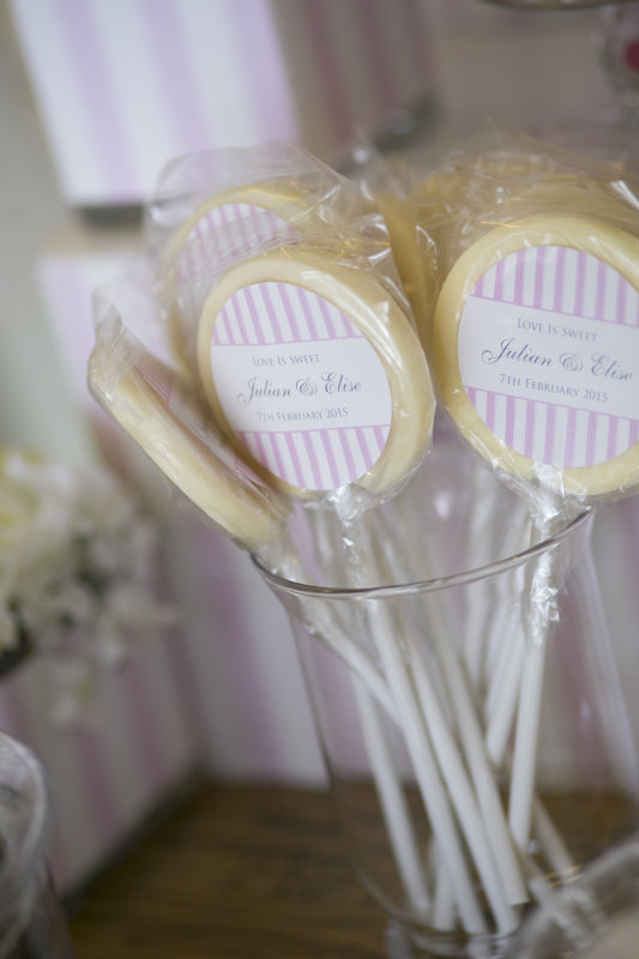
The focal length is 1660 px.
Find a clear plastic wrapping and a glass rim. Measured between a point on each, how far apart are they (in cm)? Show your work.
Clear plastic wrapping: pixel (265, 338), depth ≈ 40.4 cm
Glass rim: pixel (421, 584), depth ≈ 39.7 cm
Difference in the image plane ≈ 7.0 cm
Depth difference = 40.4 − 39.7 = 0.7 cm
Distance = √(difference in the image plane² + depth difference²) = √(7.0² + 0.7²) = 7.0 cm
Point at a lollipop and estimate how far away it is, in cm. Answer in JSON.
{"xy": [332, 439], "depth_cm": 40.6}
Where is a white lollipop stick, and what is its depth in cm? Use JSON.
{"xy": [380, 759], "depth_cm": 44.3}
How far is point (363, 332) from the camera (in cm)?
38.9
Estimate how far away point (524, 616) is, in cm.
41.8
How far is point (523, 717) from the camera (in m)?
0.42
